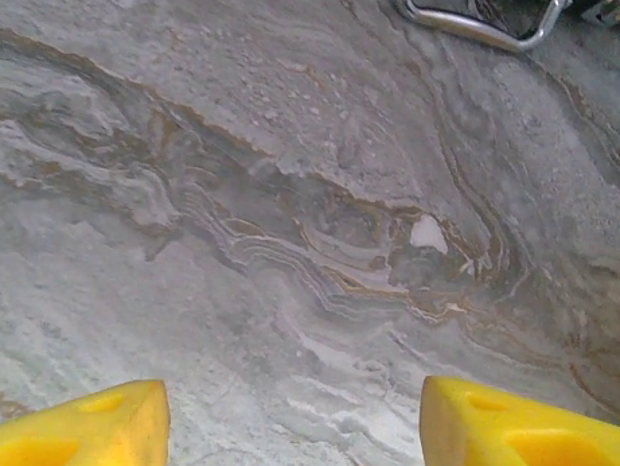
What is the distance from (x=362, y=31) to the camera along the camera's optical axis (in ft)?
0.900

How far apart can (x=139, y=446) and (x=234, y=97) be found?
0.605ft

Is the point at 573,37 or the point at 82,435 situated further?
the point at 573,37

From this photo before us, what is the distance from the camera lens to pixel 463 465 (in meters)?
0.076

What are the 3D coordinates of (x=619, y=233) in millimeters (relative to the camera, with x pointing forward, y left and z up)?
(321, -184, 0)

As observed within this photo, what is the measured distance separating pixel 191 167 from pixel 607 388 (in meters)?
0.246

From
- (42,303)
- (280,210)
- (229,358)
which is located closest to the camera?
(42,303)

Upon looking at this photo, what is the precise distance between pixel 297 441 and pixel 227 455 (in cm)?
2.9

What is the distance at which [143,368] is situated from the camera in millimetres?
198

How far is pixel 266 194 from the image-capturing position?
233 millimetres

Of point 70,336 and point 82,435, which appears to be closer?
point 82,435

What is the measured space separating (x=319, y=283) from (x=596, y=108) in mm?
229

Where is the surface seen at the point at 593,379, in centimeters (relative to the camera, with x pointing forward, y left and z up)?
(28.8, -15.0, -7.7)

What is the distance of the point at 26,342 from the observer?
0.184 metres

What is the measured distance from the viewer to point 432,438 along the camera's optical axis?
9.1 centimetres

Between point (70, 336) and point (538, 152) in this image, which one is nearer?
point (70, 336)

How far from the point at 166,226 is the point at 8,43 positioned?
3.79 inches

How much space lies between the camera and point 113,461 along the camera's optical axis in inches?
2.66

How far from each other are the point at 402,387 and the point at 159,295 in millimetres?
115

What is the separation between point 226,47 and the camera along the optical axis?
0.240 metres

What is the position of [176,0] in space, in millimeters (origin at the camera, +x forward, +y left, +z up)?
(235, 61, 107)

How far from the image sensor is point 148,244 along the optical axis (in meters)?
0.208

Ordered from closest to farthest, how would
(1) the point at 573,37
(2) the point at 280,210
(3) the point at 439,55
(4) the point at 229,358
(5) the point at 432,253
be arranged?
(4) the point at 229,358 → (2) the point at 280,210 → (5) the point at 432,253 → (3) the point at 439,55 → (1) the point at 573,37
